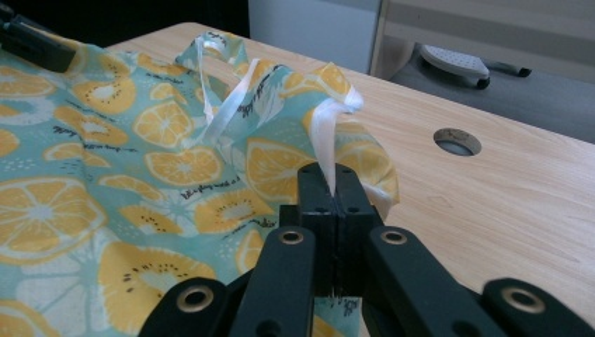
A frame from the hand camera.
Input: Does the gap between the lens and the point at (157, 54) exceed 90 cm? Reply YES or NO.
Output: NO.
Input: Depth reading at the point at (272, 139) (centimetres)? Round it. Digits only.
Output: 16
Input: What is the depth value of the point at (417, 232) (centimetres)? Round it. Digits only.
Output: 24
